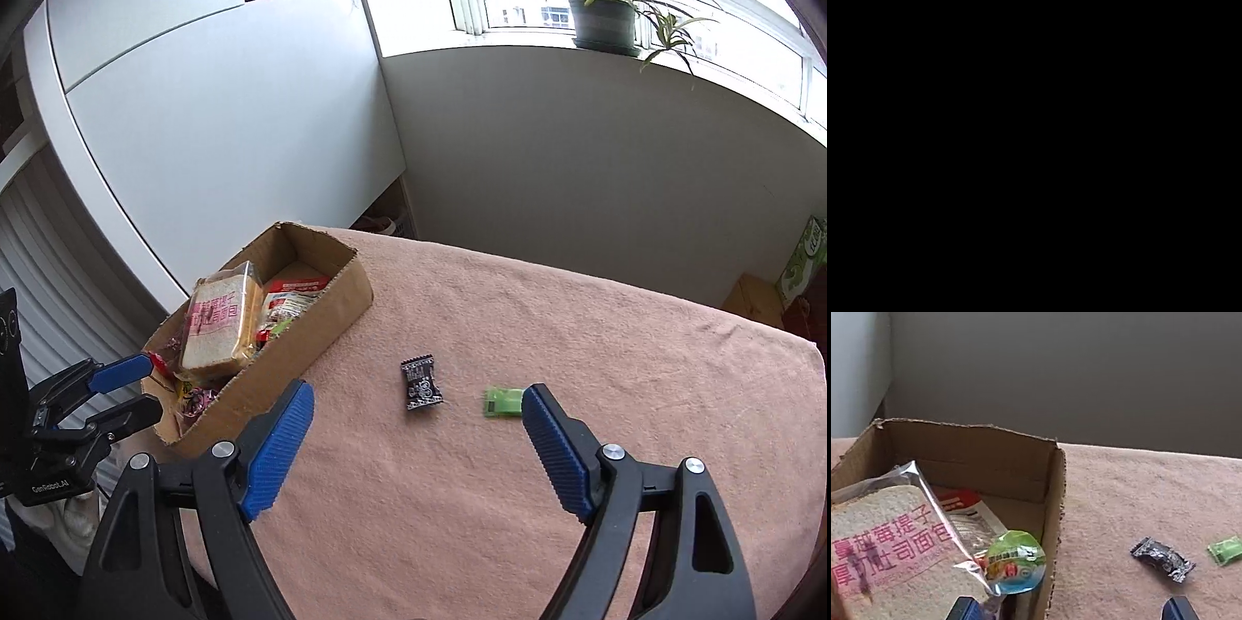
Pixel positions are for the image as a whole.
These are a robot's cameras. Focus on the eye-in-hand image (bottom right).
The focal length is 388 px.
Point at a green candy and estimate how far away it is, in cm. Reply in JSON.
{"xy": [1229, 551], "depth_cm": 33.8}
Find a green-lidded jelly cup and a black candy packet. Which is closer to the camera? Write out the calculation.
Green-lidded jelly cup: at (1016, 567), depth ≈ 23.4 cm
Black candy packet: at (1161, 558), depth ≈ 30.9 cm
Compare the depths: 23.4 < 30.9
Answer: green-lidded jelly cup
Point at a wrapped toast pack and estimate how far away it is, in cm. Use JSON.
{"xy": [890, 563], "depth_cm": 19.3}
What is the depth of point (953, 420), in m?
0.83
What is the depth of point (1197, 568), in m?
0.32
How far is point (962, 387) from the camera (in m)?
0.78
